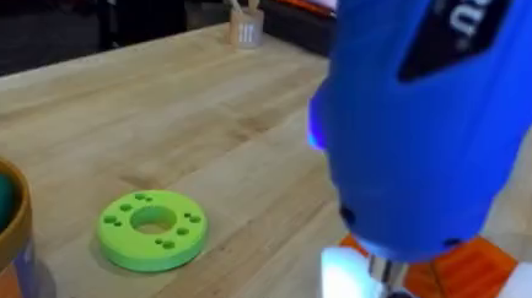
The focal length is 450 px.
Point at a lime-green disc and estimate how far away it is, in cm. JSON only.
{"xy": [152, 222], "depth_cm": 39.8}
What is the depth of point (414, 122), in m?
0.070
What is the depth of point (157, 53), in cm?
72.2
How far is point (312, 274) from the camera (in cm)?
38.6
